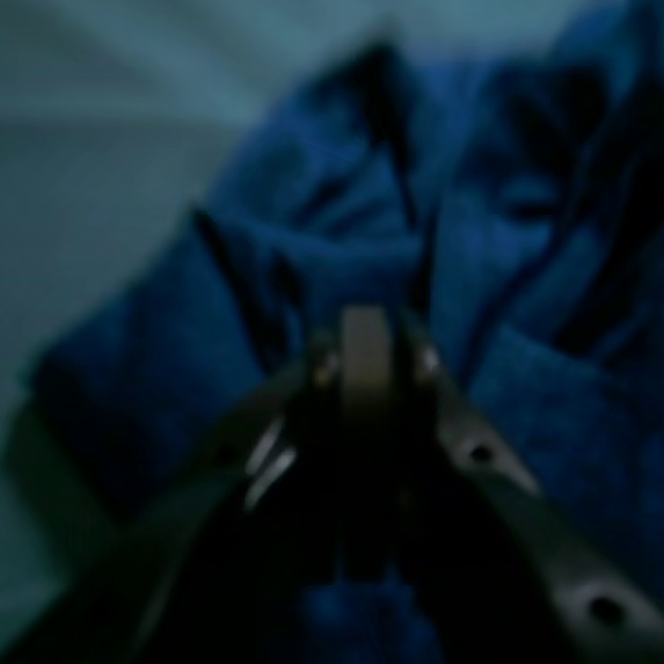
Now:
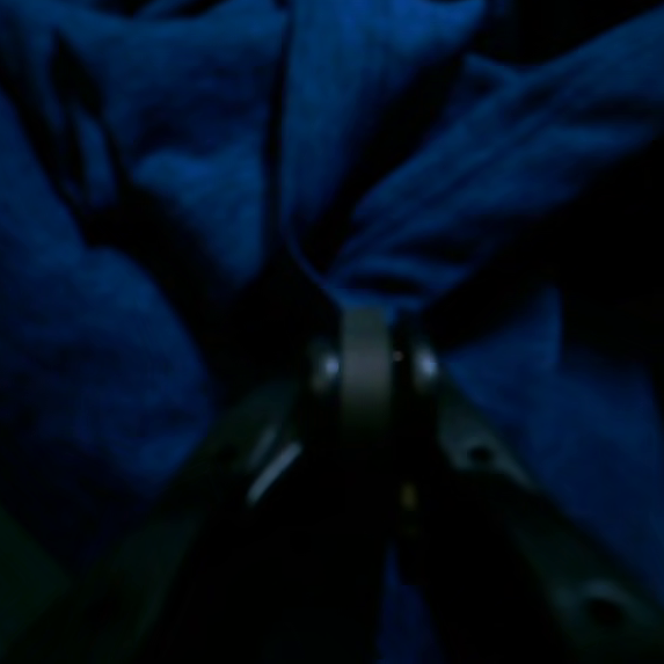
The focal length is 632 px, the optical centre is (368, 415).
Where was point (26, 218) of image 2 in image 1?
[240, 381]
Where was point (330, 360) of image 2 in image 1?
on the gripper
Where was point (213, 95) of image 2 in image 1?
[372, 303]
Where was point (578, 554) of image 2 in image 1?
on the gripper
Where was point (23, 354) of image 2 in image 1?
hidden
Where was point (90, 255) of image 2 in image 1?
hidden
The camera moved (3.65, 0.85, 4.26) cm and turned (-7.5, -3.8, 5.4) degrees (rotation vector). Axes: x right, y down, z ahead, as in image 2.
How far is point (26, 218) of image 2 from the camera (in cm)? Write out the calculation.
Same point in image 1: (240, 381)
Lens distortion: small
Corrected for the turn = (240, 381) rotated by (7.5, 3.8, -5.4) degrees = (275, 308)
Disparity in x = 275 - 26 = 249 px
Pixels from centre = 275 - 368 = -93 px
Depth = (focal length × move right - pixels from centre × move ahead) / disparity = (632 × 3.65 - (-93) × 4.26) / 249 = (2306.8 - (-396.18)) / 249 = 2702.98 / 249 = 10.9 cm
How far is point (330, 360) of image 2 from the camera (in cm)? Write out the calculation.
Same point in image 1: it moves with the camera, so can't triangulate
Depth ≈ 10.0 cm
